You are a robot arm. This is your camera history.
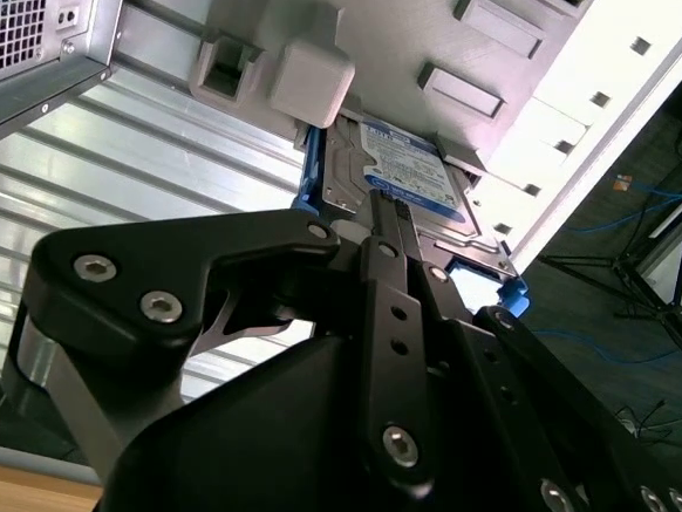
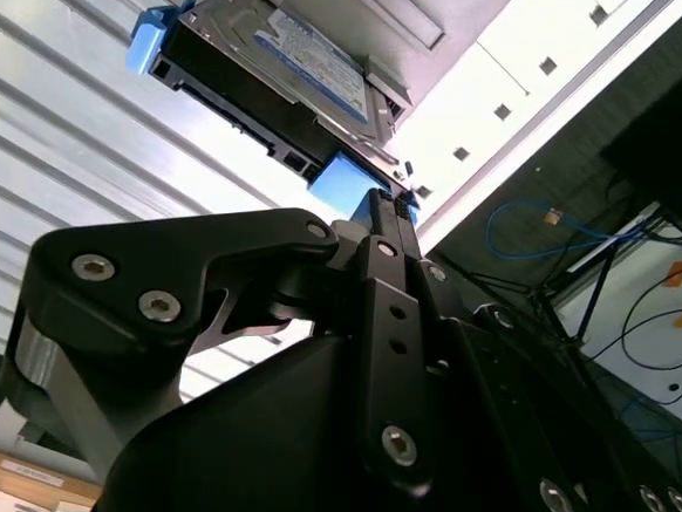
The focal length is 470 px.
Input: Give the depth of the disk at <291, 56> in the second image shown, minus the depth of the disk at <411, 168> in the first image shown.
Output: -7.3 cm
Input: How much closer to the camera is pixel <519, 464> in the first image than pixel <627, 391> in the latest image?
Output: 151.2 cm
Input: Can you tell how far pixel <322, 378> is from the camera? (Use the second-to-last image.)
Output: 8.0 cm
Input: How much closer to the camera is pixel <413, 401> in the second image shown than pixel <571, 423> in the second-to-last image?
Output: 2.1 cm
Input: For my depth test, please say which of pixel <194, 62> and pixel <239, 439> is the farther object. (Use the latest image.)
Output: pixel <194, 62>
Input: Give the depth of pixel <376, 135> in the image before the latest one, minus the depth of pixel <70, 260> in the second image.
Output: 21.7 cm
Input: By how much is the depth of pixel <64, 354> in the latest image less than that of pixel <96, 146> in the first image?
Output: 27.2 cm
